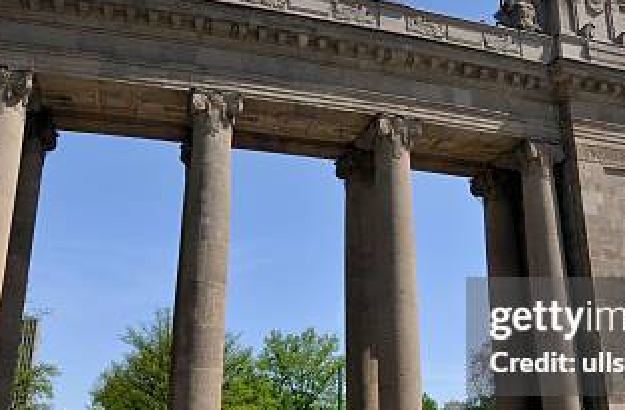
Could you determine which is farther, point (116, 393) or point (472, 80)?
point (116, 393)

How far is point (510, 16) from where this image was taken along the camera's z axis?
26528 millimetres

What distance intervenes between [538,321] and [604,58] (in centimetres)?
980

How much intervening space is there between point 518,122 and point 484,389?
58.9 metres

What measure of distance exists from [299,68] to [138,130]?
5.61m

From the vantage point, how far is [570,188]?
23.3 metres

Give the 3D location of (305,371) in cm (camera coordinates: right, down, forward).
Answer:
(-50, 1422, 6126)

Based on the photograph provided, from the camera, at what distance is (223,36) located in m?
21.2

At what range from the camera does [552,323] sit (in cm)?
2171

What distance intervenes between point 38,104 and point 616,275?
726 inches

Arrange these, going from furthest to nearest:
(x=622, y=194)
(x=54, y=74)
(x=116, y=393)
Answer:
(x=116, y=393) → (x=622, y=194) → (x=54, y=74)

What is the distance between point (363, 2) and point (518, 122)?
6.49 m

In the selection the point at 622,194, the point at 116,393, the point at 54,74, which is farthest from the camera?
the point at 116,393

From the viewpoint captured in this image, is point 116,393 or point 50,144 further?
point 116,393

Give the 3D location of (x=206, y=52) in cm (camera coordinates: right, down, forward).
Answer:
(-308, -447, 2111)

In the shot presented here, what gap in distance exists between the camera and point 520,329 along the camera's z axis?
75.3 feet

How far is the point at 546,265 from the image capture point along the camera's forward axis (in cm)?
2210

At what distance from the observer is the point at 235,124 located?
22.5 m

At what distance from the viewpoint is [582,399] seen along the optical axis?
21247 mm

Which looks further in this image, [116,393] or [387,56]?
[116,393]

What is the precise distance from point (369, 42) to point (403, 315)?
8.42m

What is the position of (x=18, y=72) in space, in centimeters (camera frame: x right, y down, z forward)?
(-784, -356, 1966)

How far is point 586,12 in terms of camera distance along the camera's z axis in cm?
2586
